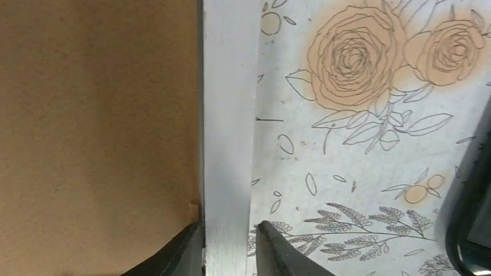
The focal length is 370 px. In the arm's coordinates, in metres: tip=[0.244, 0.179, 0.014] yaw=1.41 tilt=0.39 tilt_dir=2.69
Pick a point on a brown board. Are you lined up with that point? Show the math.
Brown board: pixel (34, 94)
Going straight down, the gripper lands at: (226, 229)
Offset right in the image ≈ -0.062 m
Offset up in the image ≈ 0.058 m
Image right, in the arm's axes = (cos(yaw), sin(yaw)) = (cos(1.41), sin(1.41)) = (0.160, 0.987)
Image up, in the arm's axes = (-sin(yaw), cos(yaw)) = (-0.987, 0.160)
Move = offset right × image right + offset up × image up = -0.062 × (0.160, 0.987) + 0.058 × (-0.987, 0.160) = (-0.067, -0.052) m
Goal = tip + move = (0.244, 0.179) + (-0.067, -0.052) = (0.177, 0.127) m
Distance to move = √((-0.067)² + (-0.052)²) = 0.085 m
Lined up (within 0.02 m)? 0.085 ≥ 0.02, so no
